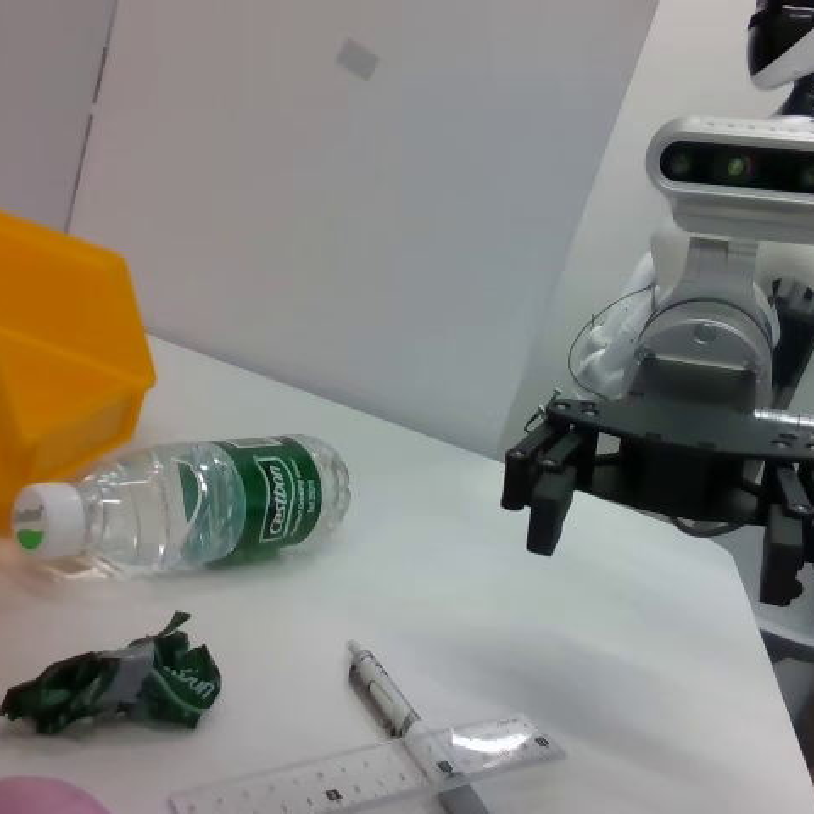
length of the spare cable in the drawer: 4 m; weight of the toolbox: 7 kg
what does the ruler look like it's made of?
clear plastic
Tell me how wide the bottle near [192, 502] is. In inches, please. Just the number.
2.4
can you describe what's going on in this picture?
a white table holds a few items, including a bottle of water on its side, a crumpled dark green wrapper, a pen and a ruler. there's an orange-yellow bin at the left edge and a robot arm with a black gripper on the right. a plain pale panel stands behind the table.
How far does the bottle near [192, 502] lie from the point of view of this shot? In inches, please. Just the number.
18.9
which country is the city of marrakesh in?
marrakesh is in morocco.
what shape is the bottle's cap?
a short cylinder
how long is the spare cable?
4 m
